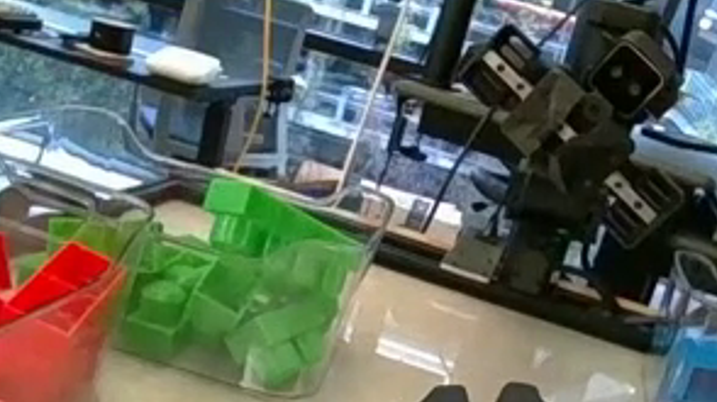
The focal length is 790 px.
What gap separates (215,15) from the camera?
9.035 ft

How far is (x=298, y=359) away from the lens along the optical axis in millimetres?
476

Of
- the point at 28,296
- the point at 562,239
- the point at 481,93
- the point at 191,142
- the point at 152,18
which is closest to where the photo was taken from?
the point at 28,296

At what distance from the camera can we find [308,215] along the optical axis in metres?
0.48

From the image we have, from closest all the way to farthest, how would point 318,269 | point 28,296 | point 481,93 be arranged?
point 28,296
point 318,269
point 481,93

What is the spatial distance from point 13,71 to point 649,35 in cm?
328.3

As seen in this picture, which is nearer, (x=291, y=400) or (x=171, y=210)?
(x=291, y=400)

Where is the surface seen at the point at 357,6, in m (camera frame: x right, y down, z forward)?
(-0.002, -0.821, 3.479)

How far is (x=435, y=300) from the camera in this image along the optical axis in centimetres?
70.9

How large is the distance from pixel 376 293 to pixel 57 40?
1733 mm

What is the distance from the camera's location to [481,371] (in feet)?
1.92

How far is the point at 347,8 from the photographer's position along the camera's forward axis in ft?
11.44

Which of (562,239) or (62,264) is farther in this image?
(562,239)

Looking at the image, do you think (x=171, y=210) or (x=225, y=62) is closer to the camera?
(x=171, y=210)

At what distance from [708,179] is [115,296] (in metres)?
0.90

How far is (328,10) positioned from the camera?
3500 mm

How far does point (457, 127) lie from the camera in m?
1.12

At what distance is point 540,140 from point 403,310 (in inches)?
7.66

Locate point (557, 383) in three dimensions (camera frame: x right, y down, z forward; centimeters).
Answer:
(15.5, 14.2, 59.9)

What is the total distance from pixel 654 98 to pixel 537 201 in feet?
0.58

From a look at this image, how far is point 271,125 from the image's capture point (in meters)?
2.87

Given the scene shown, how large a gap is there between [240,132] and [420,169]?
1478 millimetres

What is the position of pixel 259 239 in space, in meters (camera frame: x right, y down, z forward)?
(-0.057, 0.023, 0.460)
